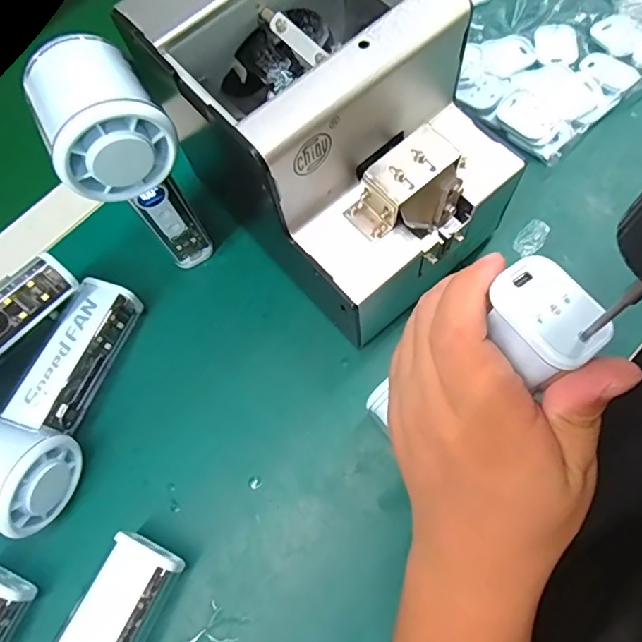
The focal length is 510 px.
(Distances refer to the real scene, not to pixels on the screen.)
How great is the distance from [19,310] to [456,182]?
25.7 centimetres

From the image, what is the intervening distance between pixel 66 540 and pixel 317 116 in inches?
11.19

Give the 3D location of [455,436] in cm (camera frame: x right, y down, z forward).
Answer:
(4.8, 4.1, 18.2)

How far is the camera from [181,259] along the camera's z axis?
0.359m

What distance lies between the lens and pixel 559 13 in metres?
0.402

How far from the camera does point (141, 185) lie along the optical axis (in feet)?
0.858

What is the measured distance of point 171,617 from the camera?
0.284m

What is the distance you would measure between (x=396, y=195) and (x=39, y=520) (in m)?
0.270

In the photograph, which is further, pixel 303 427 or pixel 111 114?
pixel 303 427

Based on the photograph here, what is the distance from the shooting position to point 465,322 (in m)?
0.172

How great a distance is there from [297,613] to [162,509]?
0.100m

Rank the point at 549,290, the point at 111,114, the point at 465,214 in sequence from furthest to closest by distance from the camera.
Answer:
the point at 465,214 → the point at 111,114 → the point at 549,290

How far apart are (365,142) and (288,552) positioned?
236 millimetres

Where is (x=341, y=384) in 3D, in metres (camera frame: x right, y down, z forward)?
(0.013, 0.040, 0.320)

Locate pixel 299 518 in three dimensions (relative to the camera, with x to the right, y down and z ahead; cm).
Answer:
(-1.3, 11.6, 29.7)

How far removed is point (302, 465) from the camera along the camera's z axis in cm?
30.9

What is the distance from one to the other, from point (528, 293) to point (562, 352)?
0.077 ft

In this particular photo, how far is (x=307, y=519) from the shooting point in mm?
297

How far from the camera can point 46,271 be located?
12.06 inches

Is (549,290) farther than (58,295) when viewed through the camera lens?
No

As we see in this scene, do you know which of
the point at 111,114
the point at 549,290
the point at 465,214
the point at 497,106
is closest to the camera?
the point at 549,290

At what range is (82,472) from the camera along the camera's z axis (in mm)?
317

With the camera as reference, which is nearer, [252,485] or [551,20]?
[252,485]
